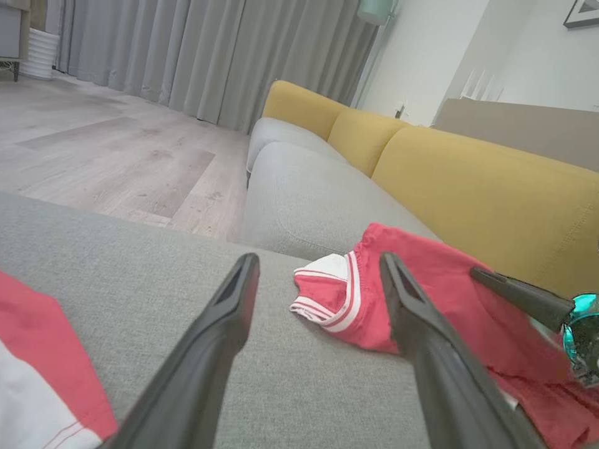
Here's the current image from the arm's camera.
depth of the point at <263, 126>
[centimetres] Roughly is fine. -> 207 cm
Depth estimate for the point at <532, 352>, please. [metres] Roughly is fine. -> 0.26 m
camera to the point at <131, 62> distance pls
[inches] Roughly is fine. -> 122 in
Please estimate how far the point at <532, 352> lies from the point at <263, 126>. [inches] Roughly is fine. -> 79 in
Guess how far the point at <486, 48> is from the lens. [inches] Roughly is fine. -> 65 in
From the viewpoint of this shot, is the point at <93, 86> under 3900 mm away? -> Yes
